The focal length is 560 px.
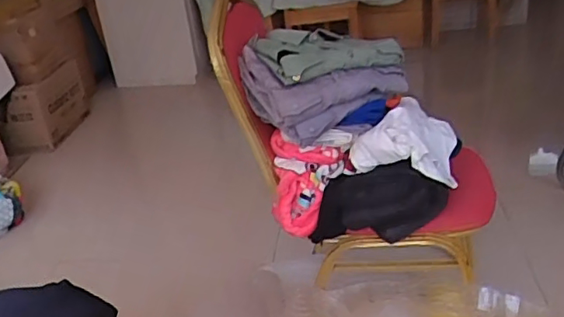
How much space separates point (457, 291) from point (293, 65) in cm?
63.3

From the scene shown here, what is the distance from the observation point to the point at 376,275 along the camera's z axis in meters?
1.313

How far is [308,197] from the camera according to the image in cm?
124.5

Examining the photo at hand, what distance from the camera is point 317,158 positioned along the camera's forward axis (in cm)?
124.0

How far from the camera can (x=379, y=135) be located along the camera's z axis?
3.771ft

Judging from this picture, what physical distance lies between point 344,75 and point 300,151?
196 millimetres

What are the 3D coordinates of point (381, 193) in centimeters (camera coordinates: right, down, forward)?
(20.9, 7.3, 118.8)

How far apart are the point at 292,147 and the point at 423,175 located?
286 mm

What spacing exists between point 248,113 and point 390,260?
468 mm

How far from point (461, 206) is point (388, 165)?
0.633 feet

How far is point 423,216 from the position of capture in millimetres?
1187

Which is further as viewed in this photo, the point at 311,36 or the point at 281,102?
the point at 311,36

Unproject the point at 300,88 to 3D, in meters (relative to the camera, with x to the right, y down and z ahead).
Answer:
(0.035, -0.135, 1.083)

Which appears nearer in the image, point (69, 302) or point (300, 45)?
point (69, 302)

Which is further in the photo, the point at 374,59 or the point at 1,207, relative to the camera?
the point at 1,207

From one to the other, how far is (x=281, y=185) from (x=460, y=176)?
386 millimetres

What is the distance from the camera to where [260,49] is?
1.190 meters

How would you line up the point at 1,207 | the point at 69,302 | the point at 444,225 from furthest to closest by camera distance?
the point at 1,207
the point at 444,225
the point at 69,302

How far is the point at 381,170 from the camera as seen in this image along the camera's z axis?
46.05 inches

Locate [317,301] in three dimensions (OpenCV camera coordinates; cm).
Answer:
(8.0, 32.6, 128.2)

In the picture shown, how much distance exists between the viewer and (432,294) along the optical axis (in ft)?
4.193

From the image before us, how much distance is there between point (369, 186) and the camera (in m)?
1.196

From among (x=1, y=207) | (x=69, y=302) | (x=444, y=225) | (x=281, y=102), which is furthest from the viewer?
(x=1, y=207)
